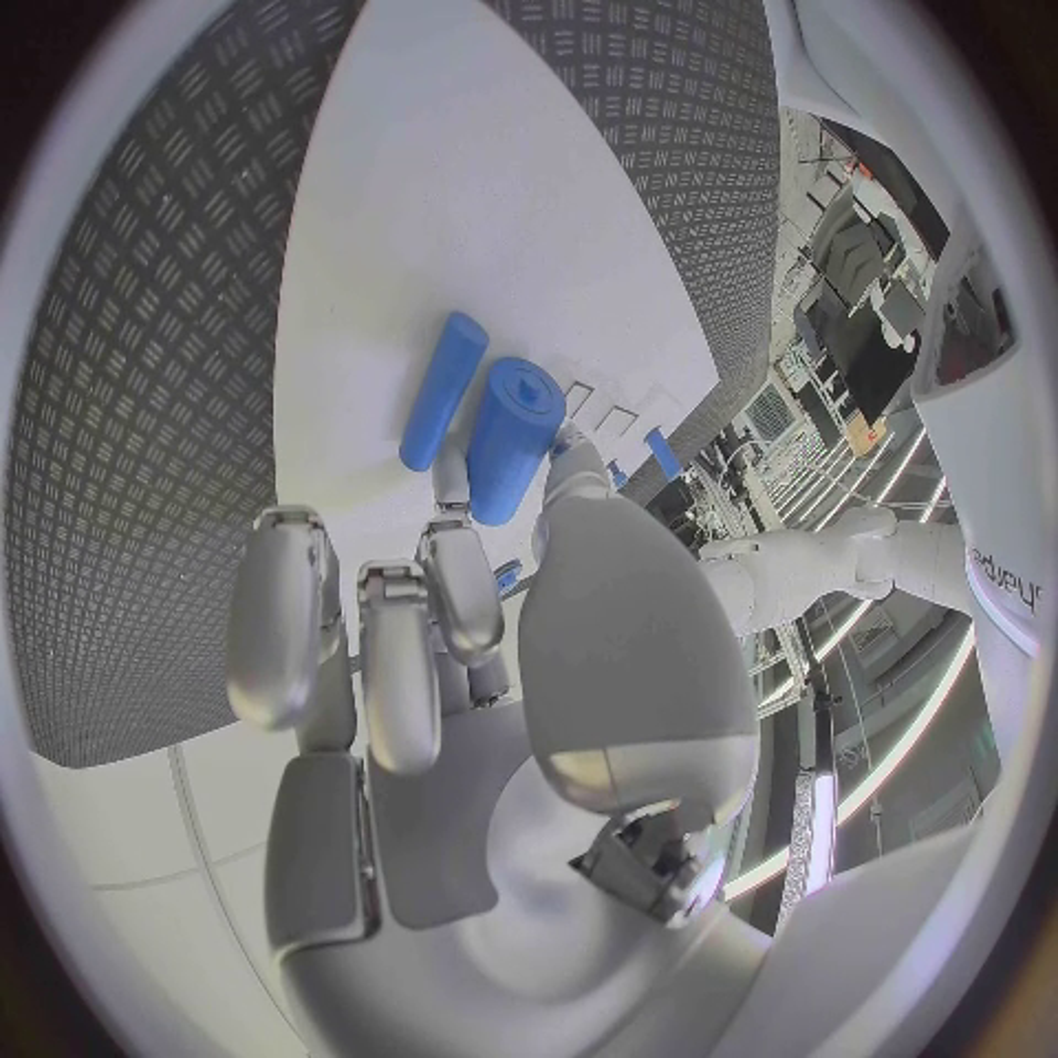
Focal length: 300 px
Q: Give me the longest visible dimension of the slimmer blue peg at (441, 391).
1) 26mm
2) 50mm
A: 2) 50mm
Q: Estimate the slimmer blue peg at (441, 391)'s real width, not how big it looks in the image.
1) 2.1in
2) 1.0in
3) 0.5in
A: 3) 0.5in
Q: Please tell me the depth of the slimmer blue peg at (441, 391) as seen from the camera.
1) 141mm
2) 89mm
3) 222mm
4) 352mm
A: 2) 89mm
